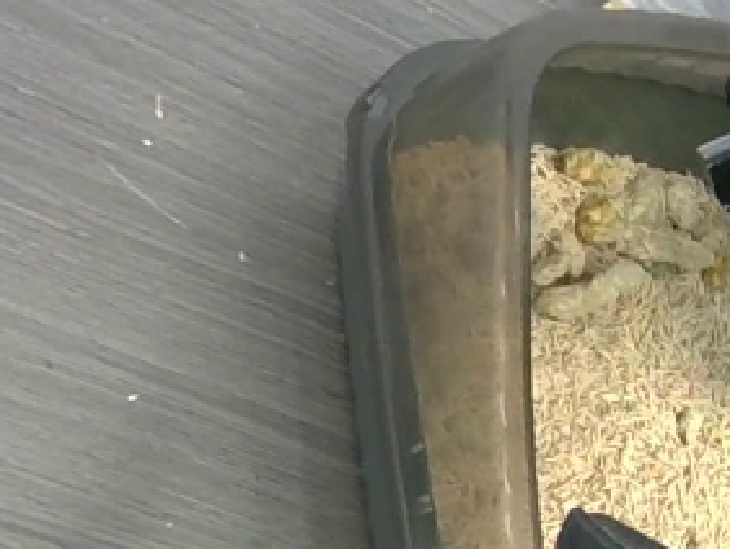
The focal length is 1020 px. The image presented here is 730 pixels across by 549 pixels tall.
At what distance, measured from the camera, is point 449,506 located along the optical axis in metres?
0.295

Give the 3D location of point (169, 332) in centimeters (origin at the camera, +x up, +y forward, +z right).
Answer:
(-2.1, 35.5, -7.0)

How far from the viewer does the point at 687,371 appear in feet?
1.454

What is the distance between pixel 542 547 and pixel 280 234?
0.167 metres

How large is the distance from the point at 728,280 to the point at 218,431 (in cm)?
24.6

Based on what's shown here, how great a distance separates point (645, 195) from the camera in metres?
0.458

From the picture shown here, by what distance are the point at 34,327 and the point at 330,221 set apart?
5.02 inches

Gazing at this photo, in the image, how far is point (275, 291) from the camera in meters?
0.383

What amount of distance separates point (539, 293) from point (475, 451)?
0.417 feet

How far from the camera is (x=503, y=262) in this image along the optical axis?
0.305 metres

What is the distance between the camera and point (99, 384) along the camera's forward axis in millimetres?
336

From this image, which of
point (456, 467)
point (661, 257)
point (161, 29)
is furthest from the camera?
point (661, 257)

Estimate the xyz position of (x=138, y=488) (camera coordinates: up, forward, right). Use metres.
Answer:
(-0.071, 0.327, -0.076)

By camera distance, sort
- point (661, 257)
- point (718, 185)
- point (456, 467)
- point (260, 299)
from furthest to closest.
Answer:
point (661, 257)
point (260, 299)
point (456, 467)
point (718, 185)

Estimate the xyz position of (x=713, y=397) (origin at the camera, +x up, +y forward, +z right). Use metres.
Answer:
(-0.054, 0.447, 0.150)

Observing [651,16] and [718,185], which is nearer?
[718,185]

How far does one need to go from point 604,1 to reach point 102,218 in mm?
301

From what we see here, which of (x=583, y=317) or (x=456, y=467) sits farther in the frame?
(x=583, y=317)

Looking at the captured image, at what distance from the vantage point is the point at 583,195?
0.442 metres

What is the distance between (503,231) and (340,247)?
70 millimetres

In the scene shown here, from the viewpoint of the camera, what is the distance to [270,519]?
34.4 cm

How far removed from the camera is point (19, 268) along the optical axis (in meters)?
0.340
